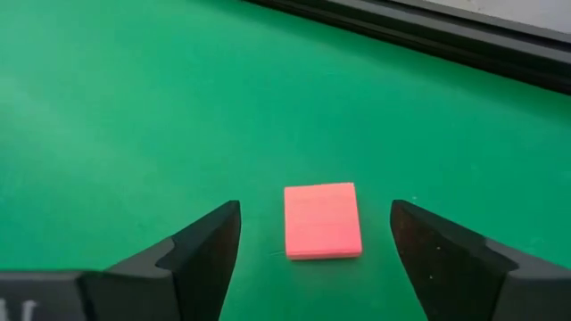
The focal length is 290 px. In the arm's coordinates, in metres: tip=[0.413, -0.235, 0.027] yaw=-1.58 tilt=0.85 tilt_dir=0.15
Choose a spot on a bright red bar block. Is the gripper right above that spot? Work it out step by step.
Bright red bar block: pixel (322, 212)
Going straight down, the gripper lands at: (317, 224)
Error right in the image ≈ 0.002 m
Error up in the image ≈ 0.006 m
Image right, in the arm's axes = (cos(yaw), sin(yaw)) = (cos(-1.58), sin(-1.58)) = (-0.009, -1.000)
Image up, in the arm's axes = (-sin(yaw), cos(yaw)) = (1.000, -0.009)
Move = error right × image right + error up × image up = 0.002 × (-0.009, -1.000) + 0.006 × (1.000, -0.009) = (0.006, -0.002) m
New position = tip + move = (0.413, -0.235) + (0.006, -0.002) = (0.419, -0.237) m
Length of the move = √(0.006² + (-0.002)²) = 0.006 m
Lined up (within 0.02 m)? 0.006 < 0.02, so yes
